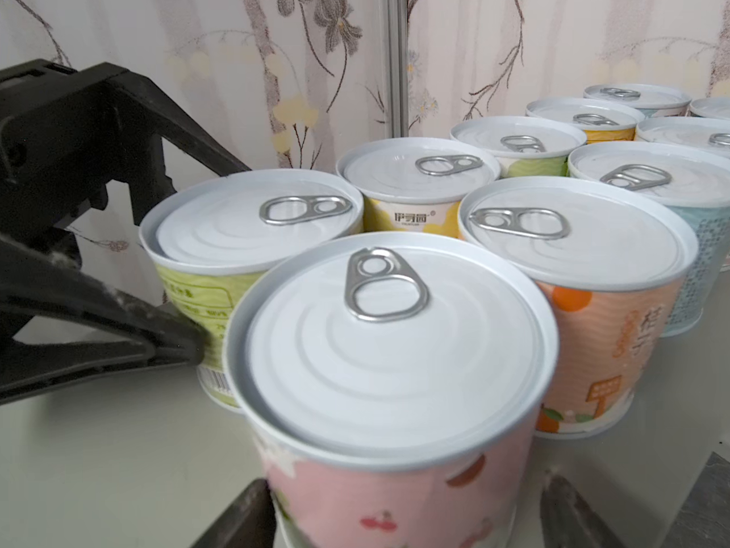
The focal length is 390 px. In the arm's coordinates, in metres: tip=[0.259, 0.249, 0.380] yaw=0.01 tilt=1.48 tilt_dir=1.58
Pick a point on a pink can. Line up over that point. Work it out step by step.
Pink can: pixel (393, 337)
Where the gripper would land: (402, 502)
Gap right in the image: about -0.001 m
Gap up in the image: about 0.015 m
Image right, in the arm's axes = (cos(yaw), sin(yaw)) = (cos(0.01), sin(0.01)) = (1.000, 0.010)
Image up, in the arm's axes = (-sin(yaw), cos(yaw)) = (-0.010, 1.000)
Move = gap right * image right + gap up * image up = -0.001 * (1.000, 0.010) + 0.015 * (-0.010, 1.000) = (-0.001, 0.015) m
Goal = tip + move = (0.259, 0.249) + (-0.001, 0.015) = (0.258, 0.264) m
Length of the move = sqrt((-0.001)^2 + 0.015^2) = 0.015 m
Lined up already (within 0.02 m)? 0.015 < 0.02, so yes
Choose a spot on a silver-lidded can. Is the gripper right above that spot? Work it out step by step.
Silver-lidded can: pixel (227, 228)
Where the gripper would land: (402, 502)
Gap right in the image: about -0.059 m
Gap up in the image: about 0.070 m
Image right, in the arm's axes = (cos(yaw), sin(yaw)) = (cos(0.01), sin(0.01)) = (1.000, 0.010)
Image up, in the arm's axes = (-sin(yaw), cos(yaw)) = (-0.010, 1.000)
Move = gap right * image right + gap up * image up = -0.059 * (1.000, 0.010) + 0.070 * (-0.010, 1.000) = (-0.060, 0.069) m
Goal = tip + move = (0.259, 0.249) + (-0.060, 0.069) = (0.199, 0.318) m
Length of the move = sqrt((-0.060)^2 + 0.069^2) = 0.091 m
Lined up (within 0.02 m)? 0.091 >= 0.02, so no
